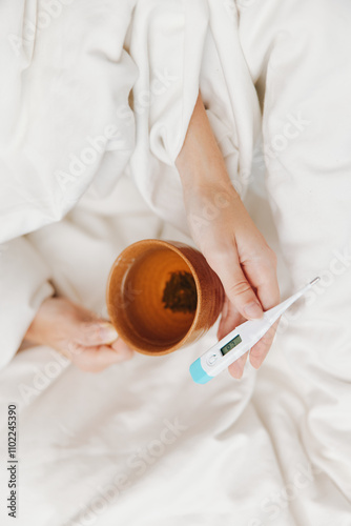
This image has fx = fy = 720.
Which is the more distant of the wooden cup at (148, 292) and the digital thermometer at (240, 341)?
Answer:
the wooden cup
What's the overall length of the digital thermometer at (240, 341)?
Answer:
around 0.115 metres
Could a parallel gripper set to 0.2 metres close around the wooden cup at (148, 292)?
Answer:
yes
